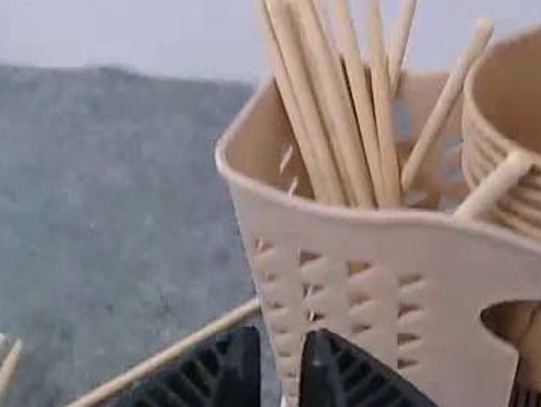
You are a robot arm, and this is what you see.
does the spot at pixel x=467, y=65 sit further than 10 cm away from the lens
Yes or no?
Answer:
Yes
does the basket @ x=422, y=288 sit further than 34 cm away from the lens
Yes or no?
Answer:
No
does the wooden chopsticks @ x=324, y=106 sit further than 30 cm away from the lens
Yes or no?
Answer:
No
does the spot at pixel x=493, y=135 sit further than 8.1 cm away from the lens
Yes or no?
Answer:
Yes
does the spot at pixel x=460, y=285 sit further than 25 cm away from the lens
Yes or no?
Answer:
No
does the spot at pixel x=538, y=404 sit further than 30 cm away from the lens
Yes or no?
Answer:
No
